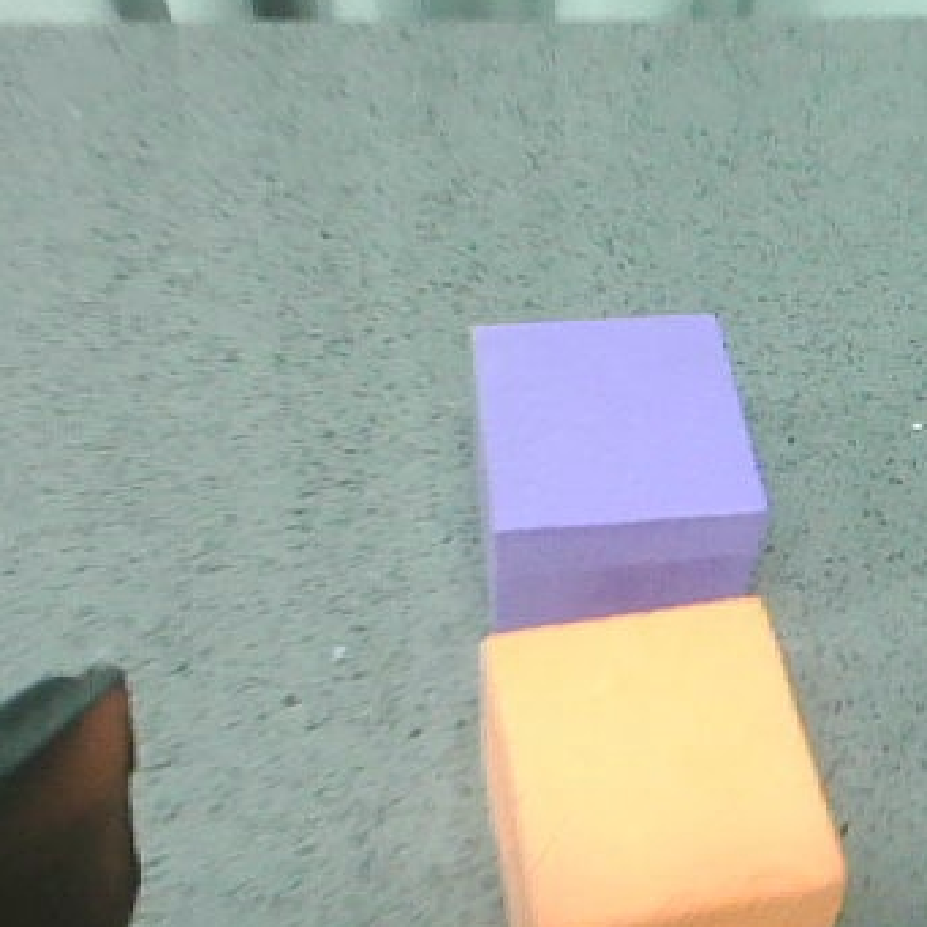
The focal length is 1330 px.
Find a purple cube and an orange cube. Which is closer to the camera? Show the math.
Purple cube: pixel (613, 460), depth ~ 29.5 cm
Orange cube: pixel (656, 808), depth ~ 24.5 cm
Compare the depths: 24.5 < 29.5
Answer: orange cube
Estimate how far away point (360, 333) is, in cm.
39.6
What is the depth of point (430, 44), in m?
0.486
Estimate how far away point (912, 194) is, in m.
0.451
